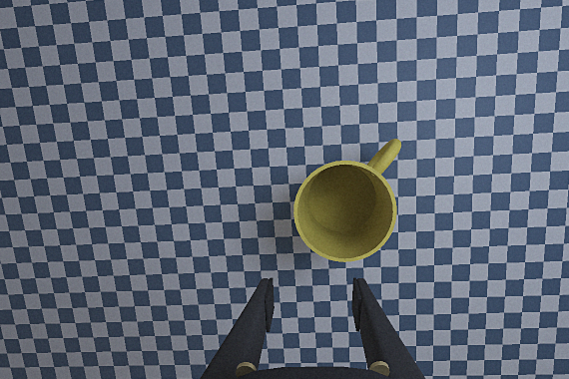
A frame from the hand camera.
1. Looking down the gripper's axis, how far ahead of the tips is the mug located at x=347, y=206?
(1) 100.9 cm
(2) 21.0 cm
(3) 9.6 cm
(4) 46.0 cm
(2) 21.0 cm
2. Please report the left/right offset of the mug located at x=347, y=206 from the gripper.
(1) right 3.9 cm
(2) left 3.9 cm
(1) right 3.9 cm
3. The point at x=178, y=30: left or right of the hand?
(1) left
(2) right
(1) left
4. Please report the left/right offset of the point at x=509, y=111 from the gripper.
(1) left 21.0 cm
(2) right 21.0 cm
(2) right 21.0 cm
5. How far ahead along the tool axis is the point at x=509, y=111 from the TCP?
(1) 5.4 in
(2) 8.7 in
(2) 8.7 in
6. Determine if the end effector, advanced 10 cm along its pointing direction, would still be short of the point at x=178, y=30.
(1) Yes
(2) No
(1) Yes
